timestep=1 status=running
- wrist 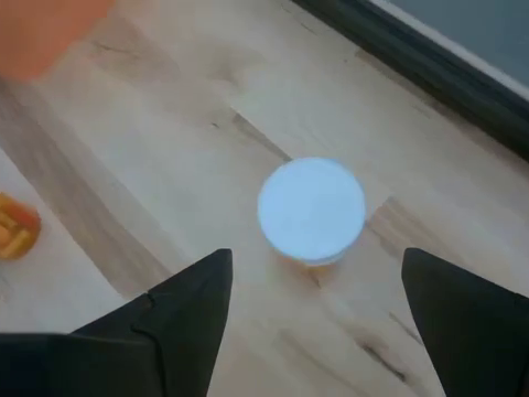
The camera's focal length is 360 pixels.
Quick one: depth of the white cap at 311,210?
14.8 cm
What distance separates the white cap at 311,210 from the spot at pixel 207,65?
16.7 cm
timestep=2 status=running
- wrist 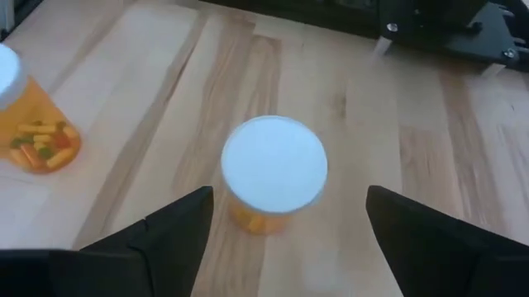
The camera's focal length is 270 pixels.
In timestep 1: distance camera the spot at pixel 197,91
25.7 cm
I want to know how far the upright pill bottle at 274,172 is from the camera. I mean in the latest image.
10.9 cm
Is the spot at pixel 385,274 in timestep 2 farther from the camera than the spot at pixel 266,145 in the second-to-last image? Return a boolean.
false
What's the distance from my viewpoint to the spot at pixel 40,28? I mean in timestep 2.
22.3 cm
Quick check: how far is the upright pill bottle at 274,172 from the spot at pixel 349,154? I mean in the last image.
10.6 cm
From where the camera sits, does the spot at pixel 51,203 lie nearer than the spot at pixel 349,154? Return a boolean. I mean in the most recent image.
true
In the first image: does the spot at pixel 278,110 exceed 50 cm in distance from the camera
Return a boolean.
false
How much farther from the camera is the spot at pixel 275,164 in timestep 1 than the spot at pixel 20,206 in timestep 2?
7.5 cm
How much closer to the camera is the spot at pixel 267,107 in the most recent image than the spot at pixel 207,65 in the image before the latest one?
5.4 cm
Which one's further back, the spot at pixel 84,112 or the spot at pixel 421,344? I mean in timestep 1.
the spot at pixel 84,112
